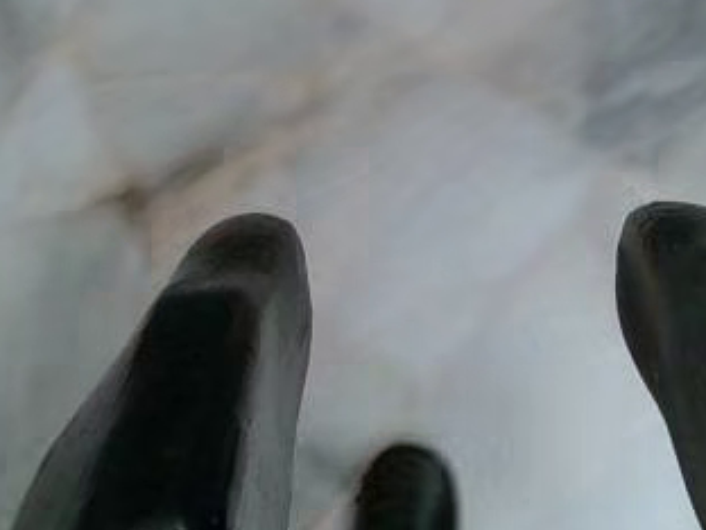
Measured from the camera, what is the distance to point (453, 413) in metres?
0.68

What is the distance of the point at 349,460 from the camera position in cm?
66.9

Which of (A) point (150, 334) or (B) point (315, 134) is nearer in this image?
(A) point (150, 334)

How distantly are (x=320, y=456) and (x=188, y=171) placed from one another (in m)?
0.23

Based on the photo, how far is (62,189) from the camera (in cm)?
69.9

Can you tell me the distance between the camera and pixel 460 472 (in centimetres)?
66.8

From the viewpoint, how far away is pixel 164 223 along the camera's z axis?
69.1 cm

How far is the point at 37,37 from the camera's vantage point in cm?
74.4

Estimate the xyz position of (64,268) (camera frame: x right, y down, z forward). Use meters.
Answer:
(-0.213, 0.001, 0.684)

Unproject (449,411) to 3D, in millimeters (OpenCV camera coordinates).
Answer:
(69, 103, 676)

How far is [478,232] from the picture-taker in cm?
69.6

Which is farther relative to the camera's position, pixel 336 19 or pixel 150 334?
pixel 336 19

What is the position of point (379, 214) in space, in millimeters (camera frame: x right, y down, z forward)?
(19, -40, 698)

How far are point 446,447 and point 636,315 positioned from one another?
58.7 centimetres

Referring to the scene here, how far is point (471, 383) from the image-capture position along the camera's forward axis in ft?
2.23

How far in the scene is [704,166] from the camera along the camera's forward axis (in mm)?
708

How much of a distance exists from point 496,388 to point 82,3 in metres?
0.46

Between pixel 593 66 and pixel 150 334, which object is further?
pixel 593 66

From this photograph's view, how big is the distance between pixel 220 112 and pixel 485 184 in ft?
0.70

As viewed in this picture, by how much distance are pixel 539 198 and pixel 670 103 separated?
136 mm

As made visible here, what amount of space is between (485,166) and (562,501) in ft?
0.82
